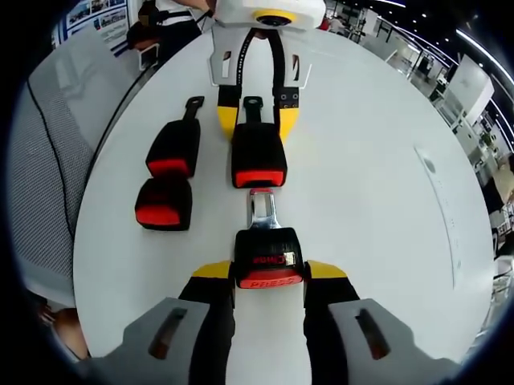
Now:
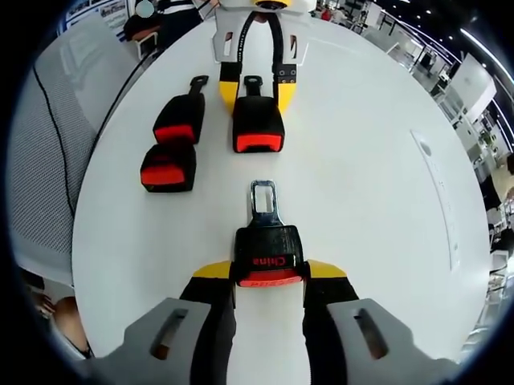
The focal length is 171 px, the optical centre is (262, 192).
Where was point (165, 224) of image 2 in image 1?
[164, 264]
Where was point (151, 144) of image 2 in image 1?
[145, 177]
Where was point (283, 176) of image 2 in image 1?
[285, 212]
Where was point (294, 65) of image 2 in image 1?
[296, 88]
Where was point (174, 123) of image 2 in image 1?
[167, 156]
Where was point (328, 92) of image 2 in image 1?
[331, 111]
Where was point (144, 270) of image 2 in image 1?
[146, 307]
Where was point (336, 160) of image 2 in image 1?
[341, 189]
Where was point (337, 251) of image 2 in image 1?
hidden
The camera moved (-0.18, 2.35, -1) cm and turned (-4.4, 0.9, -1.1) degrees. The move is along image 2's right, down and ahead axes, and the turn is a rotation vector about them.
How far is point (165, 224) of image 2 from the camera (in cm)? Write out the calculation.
Match in image 1: (164, 264)
Lens distortion: too large to triangulate
Depth: about 13.7 cm
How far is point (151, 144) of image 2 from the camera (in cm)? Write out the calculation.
Match in image 1: (145, 177)
Lens distortion: too large to triangulate
Depth: about 17.1 cm
